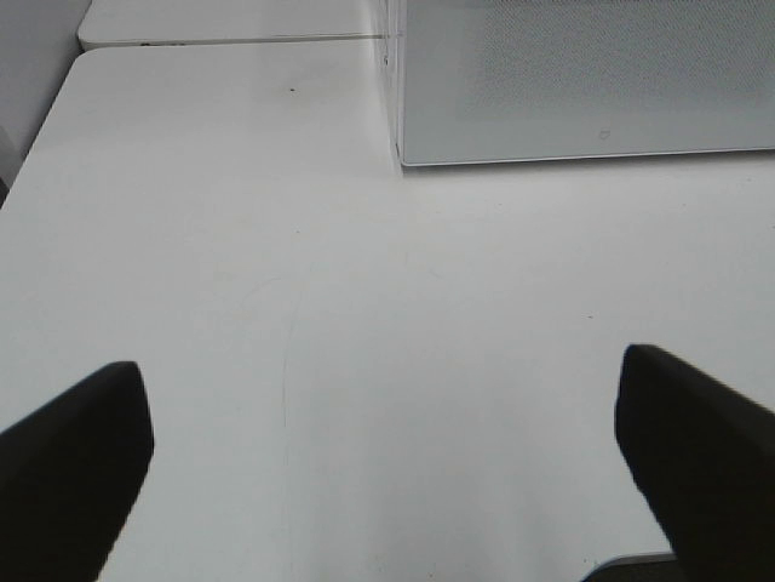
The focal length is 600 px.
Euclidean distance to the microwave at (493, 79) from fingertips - 401mm
